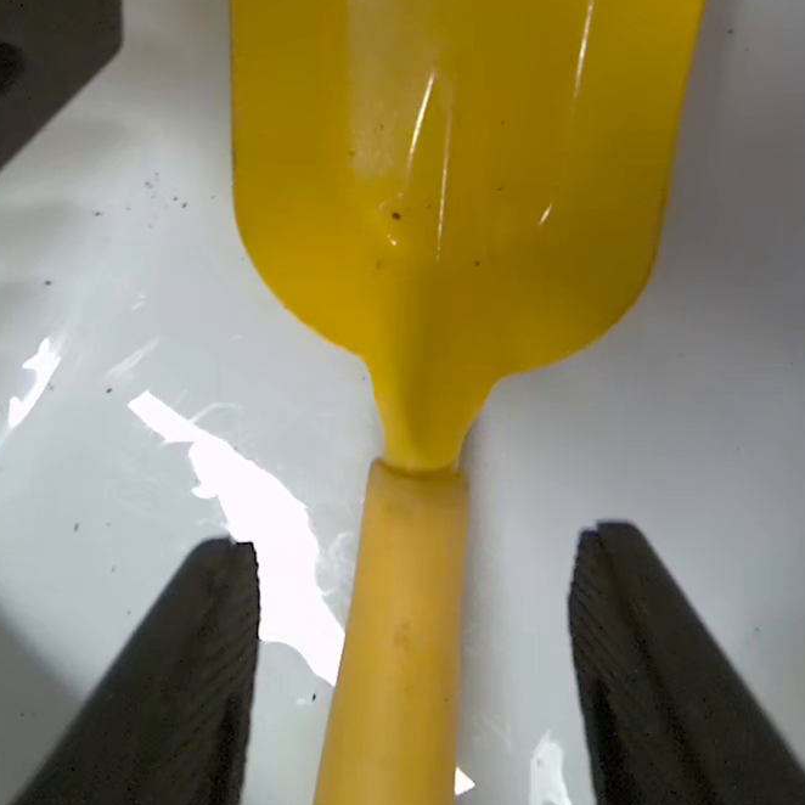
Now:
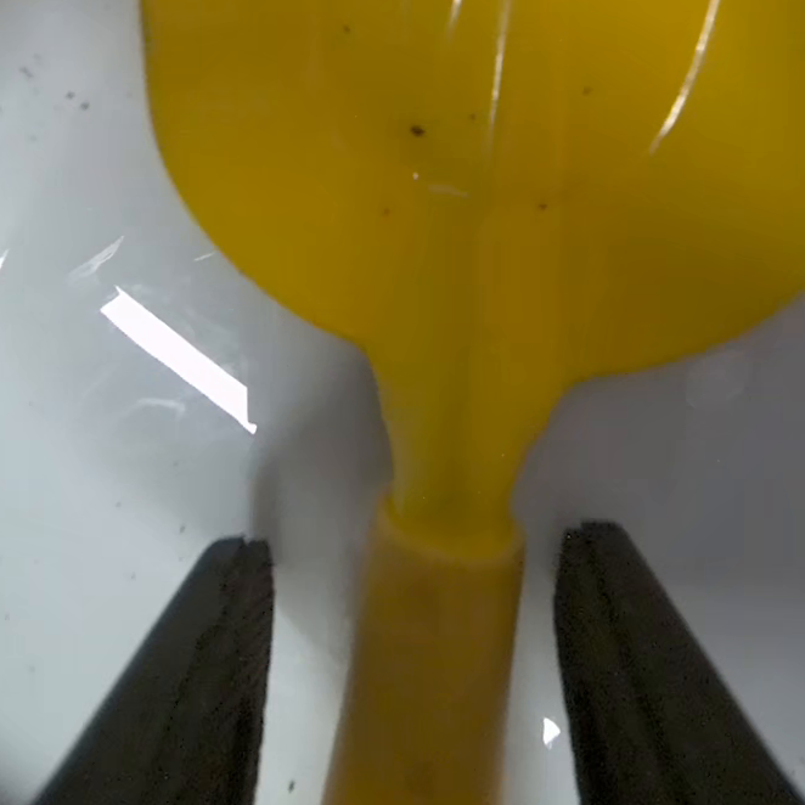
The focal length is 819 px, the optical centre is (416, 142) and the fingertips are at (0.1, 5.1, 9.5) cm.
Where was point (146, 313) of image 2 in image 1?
[217, 346]
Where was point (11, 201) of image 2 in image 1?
[133, 268]
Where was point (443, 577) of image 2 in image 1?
[414, 496]
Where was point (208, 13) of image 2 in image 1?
[270, 143]
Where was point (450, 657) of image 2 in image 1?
[415, 553]
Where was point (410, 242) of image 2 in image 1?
[388, 293]
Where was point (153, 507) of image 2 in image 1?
[220, 481]
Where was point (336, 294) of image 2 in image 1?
[345, 318]
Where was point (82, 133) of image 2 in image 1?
[181, 222]
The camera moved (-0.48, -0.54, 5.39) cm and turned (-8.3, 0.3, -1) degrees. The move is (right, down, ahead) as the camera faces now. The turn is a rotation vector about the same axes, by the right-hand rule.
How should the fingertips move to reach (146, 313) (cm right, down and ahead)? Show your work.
Same point in image 1: (217, 346)
Lens distortion: small, but non-square pixels can throw off triangulation
Depth: about 9.7 cm
Right of the camera = (x - centre x) * depth / focal length = (146 - 416) * 9.7 / 819 = -3.2 cm
Down from the camera = (y - centre y) * depth / focal length = (313 - 142) * 9.7 / 819 = 2.0 cm
Offset = (right, down, depth) - fingertips = (-3.2, 2.0, 9.7) - (0.1, 5.1, 9.5) = (-3.3, -3.1, 0.2) cm
Between the fingers? no
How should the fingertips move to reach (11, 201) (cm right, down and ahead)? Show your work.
Same point in image 1: (133, 268)
Lens distortion: small
With the camera's turn undone = (133, 268) rotated by (8.3, -0.3, 1) degrees = (130, 144)
Disparity in x = 130 - 11 = 119 px
Pixels from centre = 130 - 416 = -286 px
Depth = (focal length * move right - pixels from centre * move ahead) / disparity = (819 * (-0.48) - (-286) * 5.39) / 119 = (-393.12 - (-1541.54)) / 119 = 1148.42 / 119 = 9.7 cm
Right of the camera = (x - centre x) * depth / focal length = (11 - 416) * 9.7 / 819 = -4.8 cm
Down from the camera = (y - centre y) * depth / focal length = (201 - 142) * 9.7 / 819 = 0.7 cm
Offset = (right, down, depth) - fingertips = (-4.8, 0.7, 9.7) - (0.1, 5.1, 9.5) = (-4.9, -4.4, 0.2) cm
Between the fingers? no
